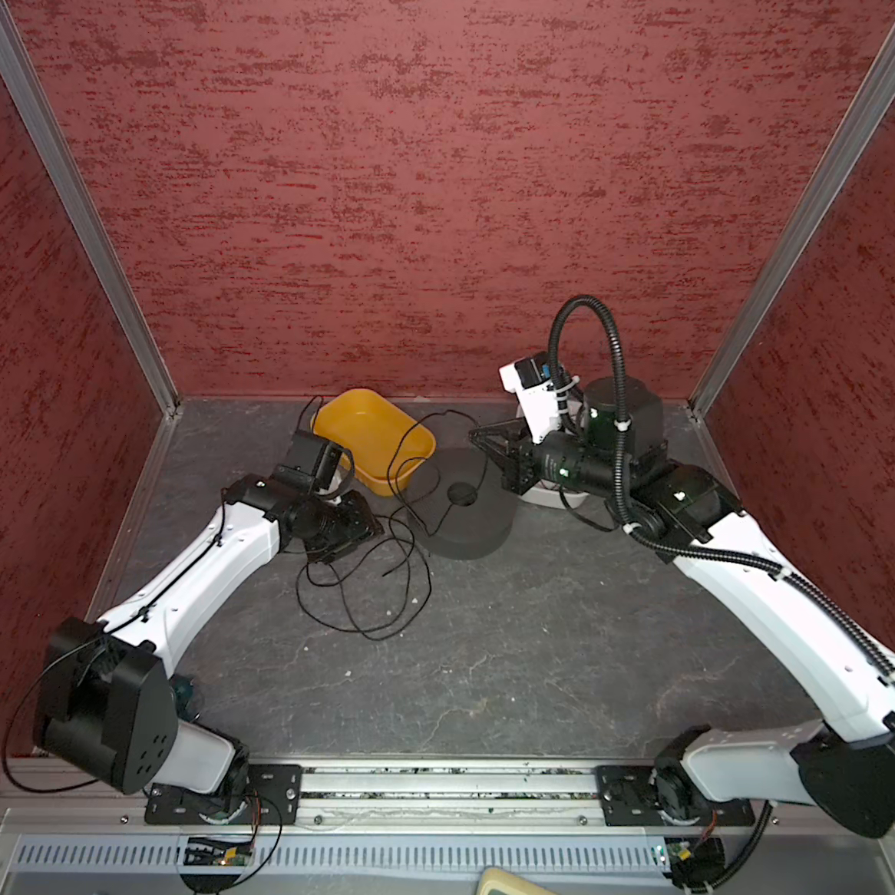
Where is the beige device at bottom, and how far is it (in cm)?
(499, 893), 67.4 cm
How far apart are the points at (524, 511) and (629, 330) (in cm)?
42.8
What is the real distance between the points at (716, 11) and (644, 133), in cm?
15.2
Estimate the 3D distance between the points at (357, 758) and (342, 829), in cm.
9.0
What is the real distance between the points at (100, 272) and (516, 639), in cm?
96.9
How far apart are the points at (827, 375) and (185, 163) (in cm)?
108.0
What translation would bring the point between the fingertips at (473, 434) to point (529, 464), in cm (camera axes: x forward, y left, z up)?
-8.2, -5.1, -3.6
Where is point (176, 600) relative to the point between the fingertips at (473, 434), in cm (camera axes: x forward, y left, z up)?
-21.5, 28.0, -15.0
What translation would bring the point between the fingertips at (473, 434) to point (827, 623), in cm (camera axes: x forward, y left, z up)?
-25.8, -24.6, -15.7
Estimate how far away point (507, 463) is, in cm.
64.7
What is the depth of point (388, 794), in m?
0.773
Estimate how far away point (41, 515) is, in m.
0.855
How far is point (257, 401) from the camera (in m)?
1.238
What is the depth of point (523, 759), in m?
0.800
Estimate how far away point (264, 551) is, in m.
0.573
